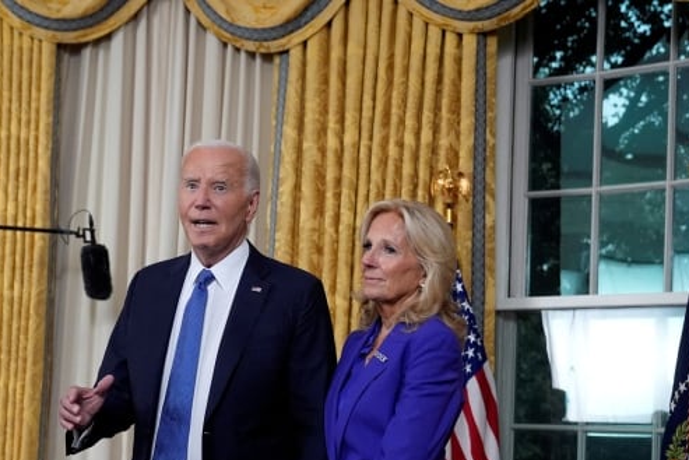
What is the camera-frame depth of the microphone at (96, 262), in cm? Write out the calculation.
Edge pixels: (88, 213), (98, 301)
Actual size across the line of sight ≈ 34.9 cm
Apparent size = sqrt((98 - 88)^2 + (301 - 213)^2) = 89 px
Focal length ≈ 1320 px
Distance = focal length * actual size / apparent size = 1320 * 34.9 / 89 = 517.6 cm
